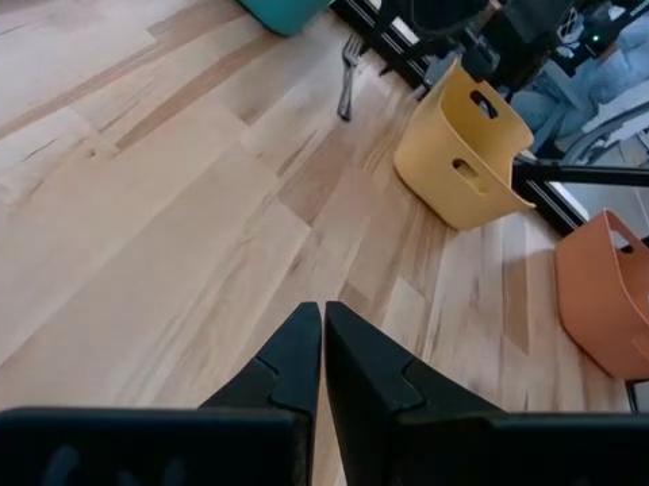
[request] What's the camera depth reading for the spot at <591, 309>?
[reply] approximately 20.4 inches
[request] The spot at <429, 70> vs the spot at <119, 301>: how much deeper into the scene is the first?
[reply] approximately 16.4 inches
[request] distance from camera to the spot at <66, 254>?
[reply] approximately 8.6 inches
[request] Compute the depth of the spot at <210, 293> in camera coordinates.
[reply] approximately 10.3 inches
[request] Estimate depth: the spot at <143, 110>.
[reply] approximately 11.8 inches
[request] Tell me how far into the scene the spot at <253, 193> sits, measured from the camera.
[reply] approximately 12.9 inches
